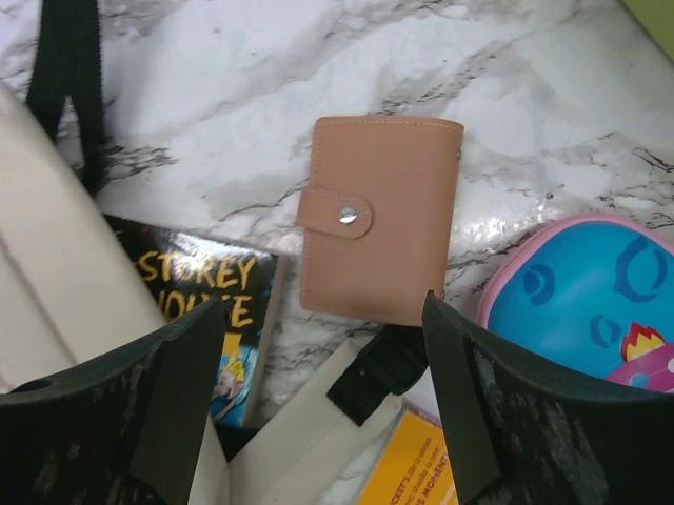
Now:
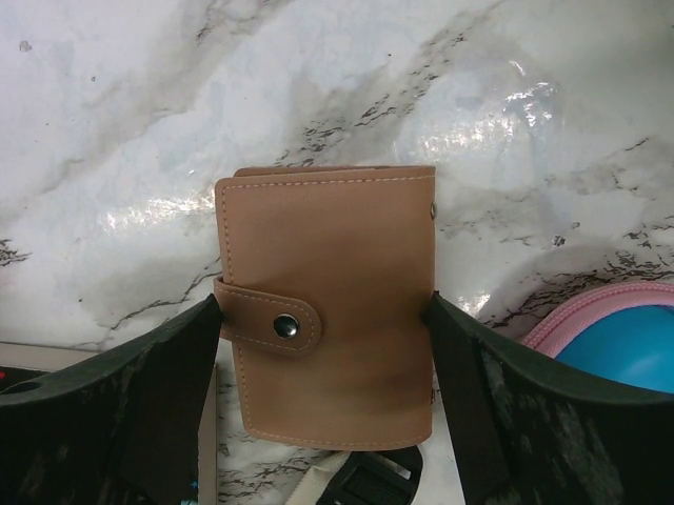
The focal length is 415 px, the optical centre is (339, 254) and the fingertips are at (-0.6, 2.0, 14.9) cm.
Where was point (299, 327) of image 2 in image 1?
[356, 216]
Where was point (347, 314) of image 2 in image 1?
[394, 212]
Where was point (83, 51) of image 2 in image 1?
[251, 37]
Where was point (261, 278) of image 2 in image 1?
[335, 182]
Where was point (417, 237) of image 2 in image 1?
[445, 166]
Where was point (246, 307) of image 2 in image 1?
[321, 201]
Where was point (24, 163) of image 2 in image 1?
[194, 100]
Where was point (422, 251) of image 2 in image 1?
[448, 177]
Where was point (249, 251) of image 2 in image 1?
[330, 165]
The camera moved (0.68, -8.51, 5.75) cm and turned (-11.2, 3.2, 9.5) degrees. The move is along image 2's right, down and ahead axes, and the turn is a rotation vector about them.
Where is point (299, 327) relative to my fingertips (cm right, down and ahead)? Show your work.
Match in image 1: (356, 216)
Lens distortion: small
Without the rotation = (356, 216) rotated by (11.2, -3.2, -9.5) degrees = (319, 132)
Parallax in y = 132 - 327 = -195 px
Pixels from centre = 132 - 254 = -122 px
Depth = (focal length × move down - pixels from centre × move ahead) / parallax = (415 × (-8.51) - (-122) × 5.75) / (-195) = (-3531.65 - (-701.5)) / (-195) = -2830.15 / (-195) = 14.5 cm
Right of the camera = (x - centre x) × depth / focal length = (299 - 339) × 14.5 / 415 = -1.4 cm
Down from the camera = (y - centre y) × depth / focal length = (327 - 254) × 14.5 / 415 = 2.6 cm
From the fingertips = (right, down, depth) - fingertips = (-1.4, 2.6, 14.5) - (-0.6, 2.0, 14.9) = (-0.8, 0.6, -0.4) cm
Between the fingers? yes
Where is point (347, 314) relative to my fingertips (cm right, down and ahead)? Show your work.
Match in image 1: (394, 212)
Lens distortion: small
Without the rotation = (394, 212) rotated by (11.2, -3.2, -9.5) degrees = (358, 121)
Parallax in y = 121 - 314 = -193 px
Pixels from centre = 121 - 254 = -133 px
Depth = (focal length × move down - pixels from centre × move ahead) / parallax = (415 × (-8.51) - (-133) × 5.75) / (-193) = (-3531.65 - (-764.75)) / (-193) = -2766.9 / (-193) = 14.3 cm
Right of the camera = (x - centre x) × depth / focal length = (347 - 339) × 14.3 / 415 = 0.3 cm
Down from the camera = (y - centre y) × depth / focal length = (314 - 254) × 14.3 / 415 = 2.1 cm
From the fingertips = (right, down, depth) - fingertips = (0.3, 2.1, 14.3) - (-0.6, 2.0, 14.9) = (0.9, 0.1, -0.6) cm
Between the fingers? yes
